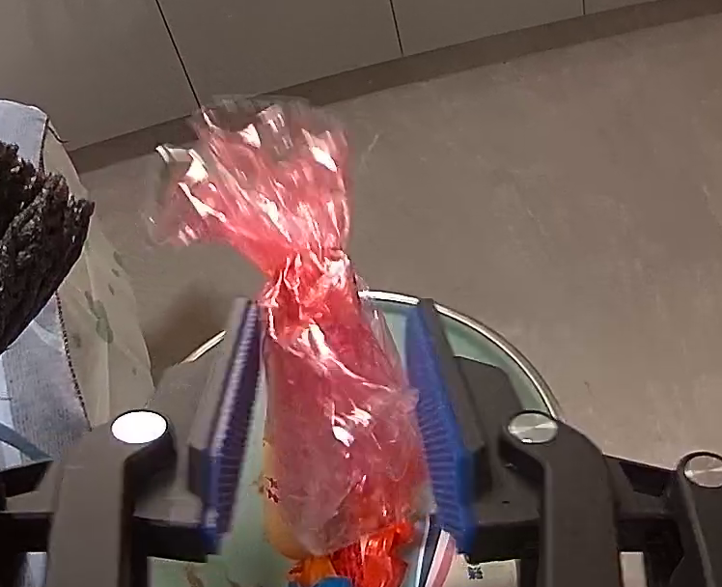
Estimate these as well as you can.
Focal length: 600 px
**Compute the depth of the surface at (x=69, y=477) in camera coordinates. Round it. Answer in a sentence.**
It's about 7 centimeters away.

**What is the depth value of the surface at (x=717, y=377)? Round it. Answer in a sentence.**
It's roughly 63 centimeters from the lens.

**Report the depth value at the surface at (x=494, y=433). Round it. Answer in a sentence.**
Its depth is about 8 centimeters.

